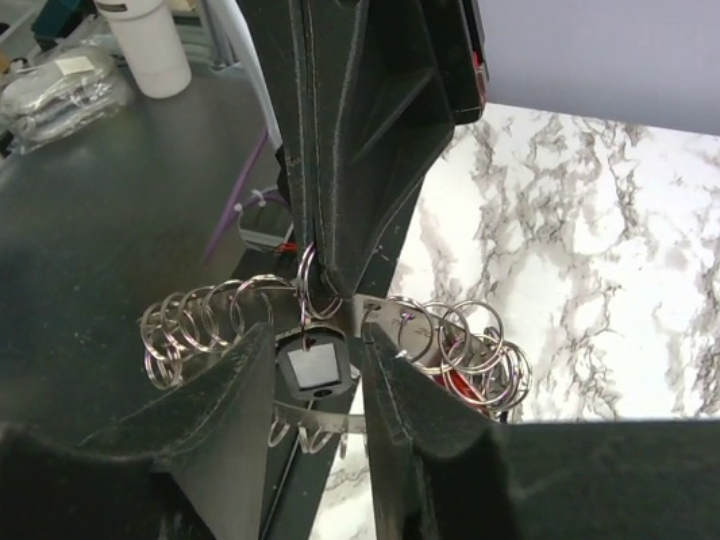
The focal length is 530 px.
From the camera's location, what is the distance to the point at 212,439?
7.4cm

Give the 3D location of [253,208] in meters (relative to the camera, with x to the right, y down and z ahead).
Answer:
(-0.125, -0.072, 0.613)

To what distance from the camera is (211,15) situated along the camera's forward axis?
0.714m

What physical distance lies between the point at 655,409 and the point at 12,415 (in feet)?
1.917

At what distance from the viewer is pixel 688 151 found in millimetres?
629

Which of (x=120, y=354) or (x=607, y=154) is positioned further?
(x=607, y=154)

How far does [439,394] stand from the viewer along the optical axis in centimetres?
9.3

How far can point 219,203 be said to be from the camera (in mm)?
621

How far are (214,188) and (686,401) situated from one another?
534 millimetres

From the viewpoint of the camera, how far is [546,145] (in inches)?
25.49

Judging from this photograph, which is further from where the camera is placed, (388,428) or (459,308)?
(459,308)

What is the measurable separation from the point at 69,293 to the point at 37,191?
18.0cm

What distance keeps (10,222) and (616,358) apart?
0.687 meters

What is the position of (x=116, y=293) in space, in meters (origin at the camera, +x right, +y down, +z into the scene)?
(-0.261, 0.025, 0.556)

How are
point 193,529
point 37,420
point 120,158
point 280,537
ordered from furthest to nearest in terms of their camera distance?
point 120,158, point 37,420, point 280,537, point 193,529

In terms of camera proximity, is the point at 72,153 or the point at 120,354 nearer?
the point at 120,354

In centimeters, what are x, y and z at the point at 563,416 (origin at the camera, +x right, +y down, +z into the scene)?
(17.6, 12.7, 46.6)

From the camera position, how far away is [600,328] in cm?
51.0

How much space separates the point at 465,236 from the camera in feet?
1.896

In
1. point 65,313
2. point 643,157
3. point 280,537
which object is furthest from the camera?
point 643,157

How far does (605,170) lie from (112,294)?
570 mm

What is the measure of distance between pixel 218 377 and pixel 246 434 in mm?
13

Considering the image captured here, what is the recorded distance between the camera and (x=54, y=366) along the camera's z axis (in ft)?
1.679
